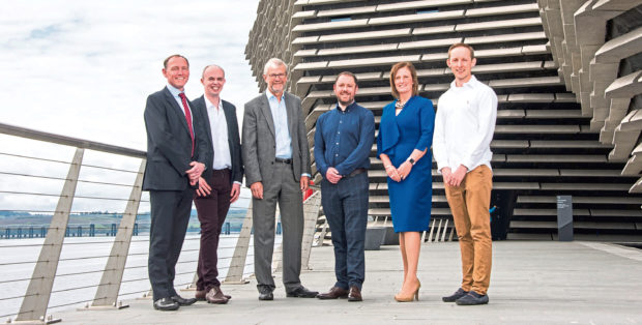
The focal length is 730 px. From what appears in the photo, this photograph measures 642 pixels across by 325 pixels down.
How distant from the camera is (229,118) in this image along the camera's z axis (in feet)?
18.7

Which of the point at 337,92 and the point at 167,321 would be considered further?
the point at 337,92

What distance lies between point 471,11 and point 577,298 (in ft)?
71.3

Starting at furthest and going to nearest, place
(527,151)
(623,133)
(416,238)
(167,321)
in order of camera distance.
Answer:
(527,151) > (623,133) > (416,238) > (167,321)

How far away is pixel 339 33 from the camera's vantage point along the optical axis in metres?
28.2

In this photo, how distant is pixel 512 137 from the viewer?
2747 centimetres

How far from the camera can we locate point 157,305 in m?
4.88

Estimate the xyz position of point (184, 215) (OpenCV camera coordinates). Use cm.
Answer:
(-98, 39, 526)

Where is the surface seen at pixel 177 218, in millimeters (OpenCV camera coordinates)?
(-1029, 405, 5223)

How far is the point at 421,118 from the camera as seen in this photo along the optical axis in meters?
5.44

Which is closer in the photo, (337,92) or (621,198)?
(337,92)

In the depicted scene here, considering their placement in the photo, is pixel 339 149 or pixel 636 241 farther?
pixel 636 241

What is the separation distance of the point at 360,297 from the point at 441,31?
22.0 m

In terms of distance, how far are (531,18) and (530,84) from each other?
226 cm

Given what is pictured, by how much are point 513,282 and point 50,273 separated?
4493 mm

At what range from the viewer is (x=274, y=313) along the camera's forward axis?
15.1 feet

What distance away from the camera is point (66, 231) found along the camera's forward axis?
4504 mm

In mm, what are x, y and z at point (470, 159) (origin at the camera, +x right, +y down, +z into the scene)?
(1027, -18, 4996)

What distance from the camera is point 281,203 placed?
5.81 m

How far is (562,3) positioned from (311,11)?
16.7 metres

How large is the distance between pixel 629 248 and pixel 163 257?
42.5ft

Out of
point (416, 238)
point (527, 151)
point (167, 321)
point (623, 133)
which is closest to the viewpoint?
point (167, 321)

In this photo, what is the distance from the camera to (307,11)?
2827 centimetres
